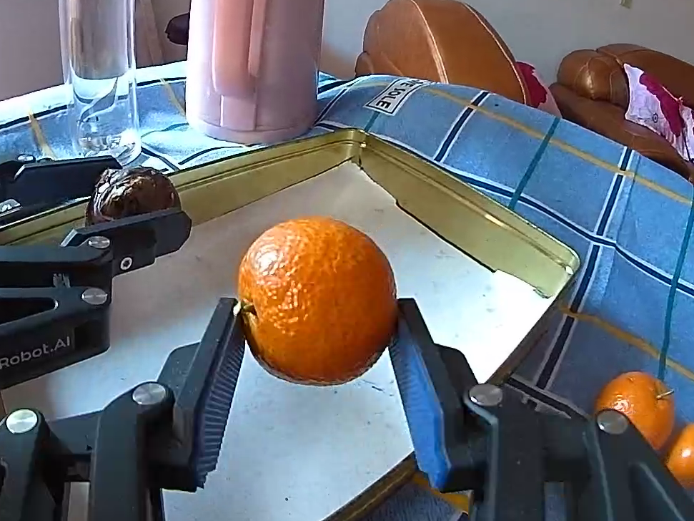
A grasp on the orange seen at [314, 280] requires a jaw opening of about 0.038 m.
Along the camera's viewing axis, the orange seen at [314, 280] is 0.100 m out.
